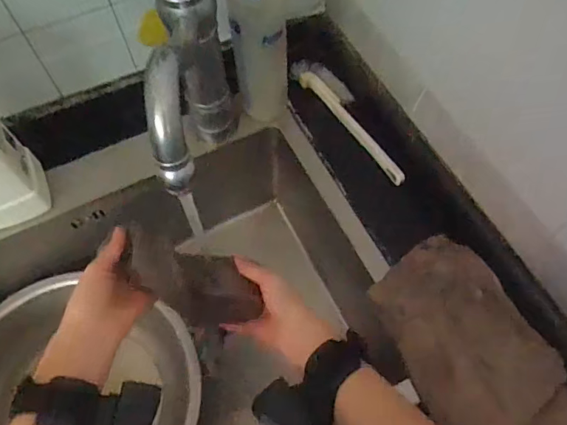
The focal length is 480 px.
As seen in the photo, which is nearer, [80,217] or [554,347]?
[554,347]

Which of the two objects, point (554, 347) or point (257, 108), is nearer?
point (554, 347)

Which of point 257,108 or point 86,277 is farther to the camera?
point 257,108

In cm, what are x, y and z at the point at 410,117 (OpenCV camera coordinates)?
(15.2, -11.3, 56.8)

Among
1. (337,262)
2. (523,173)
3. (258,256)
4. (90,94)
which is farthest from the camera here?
(258,256)

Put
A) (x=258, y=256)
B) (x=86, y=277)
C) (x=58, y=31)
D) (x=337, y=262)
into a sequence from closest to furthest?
(x=86, y=277) → (x=58, y=31) → (x=337, y=262) → (x=258, y=256)

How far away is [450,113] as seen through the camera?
506 millimetres

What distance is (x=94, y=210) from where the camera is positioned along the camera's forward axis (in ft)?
2.05

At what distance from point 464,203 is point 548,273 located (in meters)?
0.12

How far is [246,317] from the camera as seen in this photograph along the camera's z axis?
0.47 meters

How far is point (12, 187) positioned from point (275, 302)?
0.32m

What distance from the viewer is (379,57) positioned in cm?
58.2

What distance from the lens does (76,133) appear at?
617 mm

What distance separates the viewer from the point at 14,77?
55.8 centimetres

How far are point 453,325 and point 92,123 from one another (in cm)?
50.4

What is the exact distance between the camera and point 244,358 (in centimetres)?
62.6

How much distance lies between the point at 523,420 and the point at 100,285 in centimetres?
40.6

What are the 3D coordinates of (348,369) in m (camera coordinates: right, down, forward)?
(0.051, 0.124, 0.376)

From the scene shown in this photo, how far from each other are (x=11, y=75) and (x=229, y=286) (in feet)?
1.20

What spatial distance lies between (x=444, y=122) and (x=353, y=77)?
165 millimetres

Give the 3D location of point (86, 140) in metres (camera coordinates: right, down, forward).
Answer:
(-0.259, -0.094, 0.624)

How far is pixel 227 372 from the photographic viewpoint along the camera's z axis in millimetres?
623

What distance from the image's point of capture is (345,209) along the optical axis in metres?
0.58
